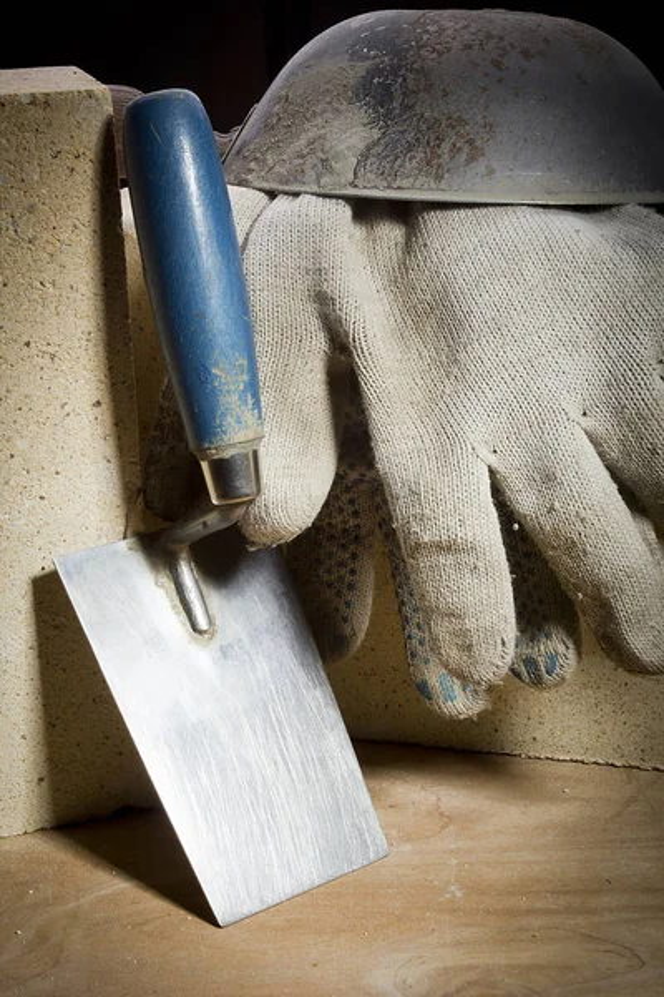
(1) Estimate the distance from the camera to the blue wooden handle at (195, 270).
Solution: 55.0 cm, roughly.
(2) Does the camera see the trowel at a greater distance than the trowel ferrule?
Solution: Yes
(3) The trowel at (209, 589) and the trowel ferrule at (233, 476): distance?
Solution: The distance is about 9.4 cm.
